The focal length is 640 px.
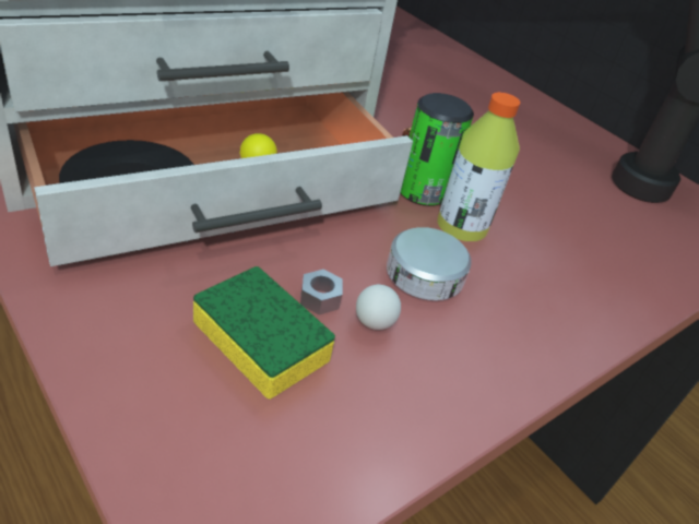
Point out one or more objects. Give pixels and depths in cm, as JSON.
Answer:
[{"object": "bottle", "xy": [481, 171], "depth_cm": 68.1}, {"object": "nut", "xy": [321, 284], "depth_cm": 63.3}, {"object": "can", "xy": [434, 146], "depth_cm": 72.5}]

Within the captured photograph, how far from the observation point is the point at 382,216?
75.1 cm

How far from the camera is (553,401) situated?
0.58 metres

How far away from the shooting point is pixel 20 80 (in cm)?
56.5

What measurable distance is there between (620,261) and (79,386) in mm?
604

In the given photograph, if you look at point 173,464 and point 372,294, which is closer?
point 173,464

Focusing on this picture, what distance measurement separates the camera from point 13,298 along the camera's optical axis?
568mm

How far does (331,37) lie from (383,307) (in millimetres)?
308

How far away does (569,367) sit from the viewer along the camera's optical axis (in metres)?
0.61

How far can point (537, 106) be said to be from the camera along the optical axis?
105.6 centimetres

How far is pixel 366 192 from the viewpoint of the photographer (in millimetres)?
716

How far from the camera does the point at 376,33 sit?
2.337 feet

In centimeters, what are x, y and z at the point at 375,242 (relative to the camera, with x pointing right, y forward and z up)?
(2.9, 71.1, 2.1)

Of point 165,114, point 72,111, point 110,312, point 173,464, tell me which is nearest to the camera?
point 173,464

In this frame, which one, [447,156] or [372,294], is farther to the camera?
[447,156]

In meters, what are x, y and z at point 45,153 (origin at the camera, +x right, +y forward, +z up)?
(-0.339, 0.708, 0.121)

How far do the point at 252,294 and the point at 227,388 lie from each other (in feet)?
0.29

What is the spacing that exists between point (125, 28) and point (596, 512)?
1223mm
